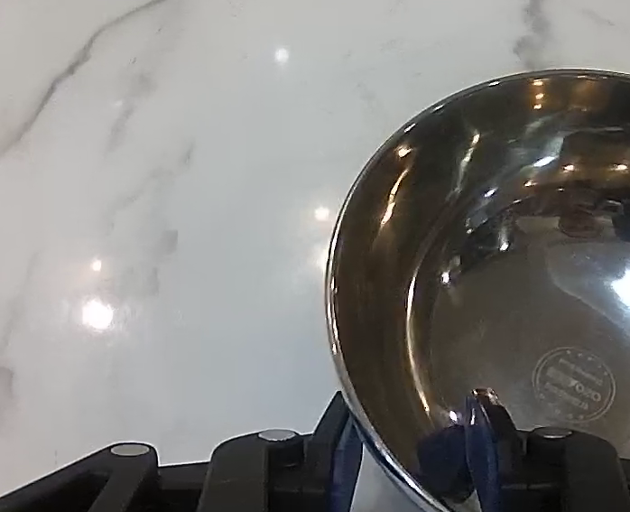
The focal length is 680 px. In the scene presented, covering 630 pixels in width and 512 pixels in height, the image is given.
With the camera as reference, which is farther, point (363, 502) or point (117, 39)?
point (117, 39)

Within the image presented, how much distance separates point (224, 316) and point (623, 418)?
0.13 m

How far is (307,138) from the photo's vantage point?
26.0 centimetres

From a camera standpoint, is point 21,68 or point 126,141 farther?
point 21,68

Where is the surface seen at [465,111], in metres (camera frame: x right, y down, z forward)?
(0.037, -0.036, 0.163)

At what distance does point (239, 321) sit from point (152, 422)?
0.04 m

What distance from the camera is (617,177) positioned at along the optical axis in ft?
0.54

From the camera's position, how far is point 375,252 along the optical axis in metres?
0.16

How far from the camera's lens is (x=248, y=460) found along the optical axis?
92 mm

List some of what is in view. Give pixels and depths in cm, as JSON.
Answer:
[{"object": "tilted bowl", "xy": [604, 296], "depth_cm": 16.5}, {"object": "table", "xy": [134, 97], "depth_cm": 28.6}]

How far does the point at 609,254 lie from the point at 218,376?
0.402ft

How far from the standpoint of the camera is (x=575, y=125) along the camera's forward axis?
164 mm

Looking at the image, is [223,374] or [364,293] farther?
[223,374]

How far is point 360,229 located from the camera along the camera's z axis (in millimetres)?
152

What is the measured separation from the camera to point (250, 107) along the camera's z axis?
0.897ft

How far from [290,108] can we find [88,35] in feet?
0.42

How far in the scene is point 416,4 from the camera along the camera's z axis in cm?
30.2

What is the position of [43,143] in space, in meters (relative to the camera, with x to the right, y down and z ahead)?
(-0.120, -0.048, 0.277)
